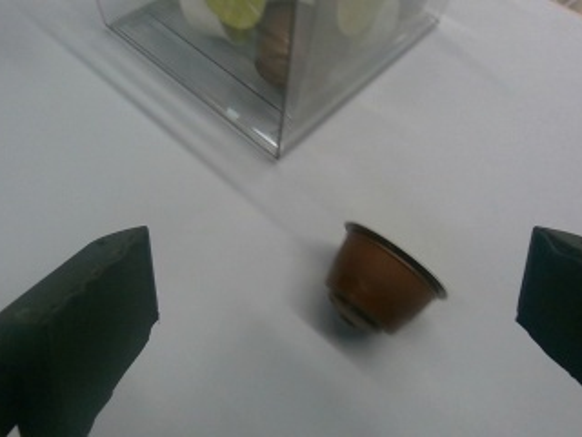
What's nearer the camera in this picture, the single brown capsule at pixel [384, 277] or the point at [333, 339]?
the single brown capsule at pixel [384, 277]
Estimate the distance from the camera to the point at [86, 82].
24.0 centimeters
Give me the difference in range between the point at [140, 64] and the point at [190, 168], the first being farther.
3.4 centimeters
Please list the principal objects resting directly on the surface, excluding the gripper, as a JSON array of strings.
["capsule", "transparent box"]
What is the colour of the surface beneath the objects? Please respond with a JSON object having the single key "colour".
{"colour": "white"}
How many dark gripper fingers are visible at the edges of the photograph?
Two gripper fingers
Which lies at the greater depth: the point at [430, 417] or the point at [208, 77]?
the point at [208, 77]
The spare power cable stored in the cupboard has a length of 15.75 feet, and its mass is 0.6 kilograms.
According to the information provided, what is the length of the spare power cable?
The spare power cable has a length of 15.75 feet.
